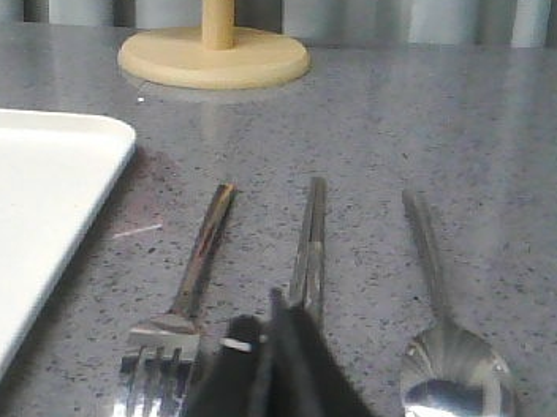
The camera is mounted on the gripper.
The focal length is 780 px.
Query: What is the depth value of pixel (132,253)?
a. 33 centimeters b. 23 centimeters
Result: a
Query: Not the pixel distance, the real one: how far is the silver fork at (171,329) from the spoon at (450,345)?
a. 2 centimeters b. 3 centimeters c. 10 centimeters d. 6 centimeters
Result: c
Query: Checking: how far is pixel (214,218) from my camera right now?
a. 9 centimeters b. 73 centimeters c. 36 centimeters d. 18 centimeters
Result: c
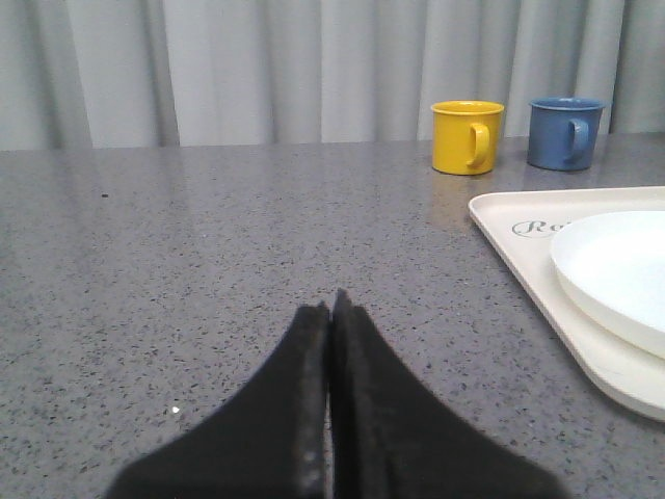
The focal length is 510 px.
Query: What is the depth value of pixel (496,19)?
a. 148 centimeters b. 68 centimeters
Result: b
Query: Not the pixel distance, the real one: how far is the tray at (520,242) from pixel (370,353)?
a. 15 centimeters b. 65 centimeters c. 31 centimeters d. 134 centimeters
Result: c
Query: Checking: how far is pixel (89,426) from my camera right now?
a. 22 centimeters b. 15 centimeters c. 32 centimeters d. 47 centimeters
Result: a
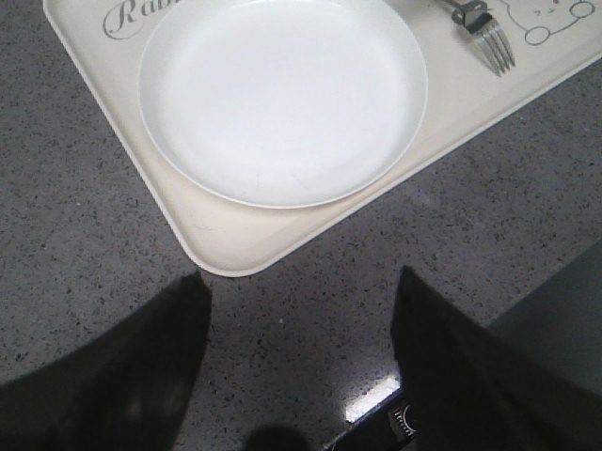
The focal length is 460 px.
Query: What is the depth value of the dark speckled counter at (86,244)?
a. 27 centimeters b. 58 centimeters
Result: a
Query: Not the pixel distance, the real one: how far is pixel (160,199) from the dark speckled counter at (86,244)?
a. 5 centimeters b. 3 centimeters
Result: a
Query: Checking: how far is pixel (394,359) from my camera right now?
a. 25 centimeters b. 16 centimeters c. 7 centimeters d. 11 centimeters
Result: a
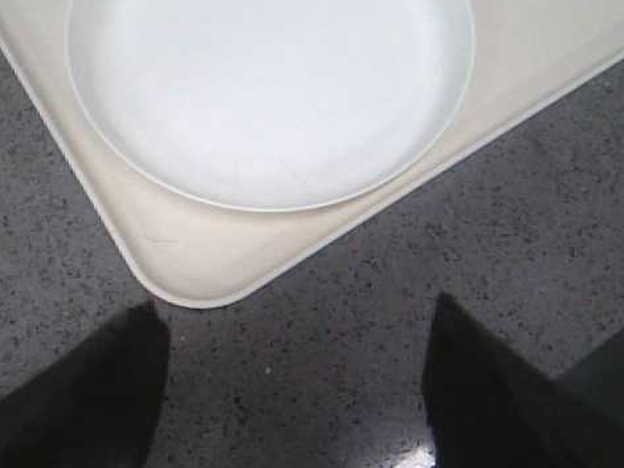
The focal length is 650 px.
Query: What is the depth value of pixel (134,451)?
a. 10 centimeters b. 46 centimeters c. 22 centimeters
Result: a
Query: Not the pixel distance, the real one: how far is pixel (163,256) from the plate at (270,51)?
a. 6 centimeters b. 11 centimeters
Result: b
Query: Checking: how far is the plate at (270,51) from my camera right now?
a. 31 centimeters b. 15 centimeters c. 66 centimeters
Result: a
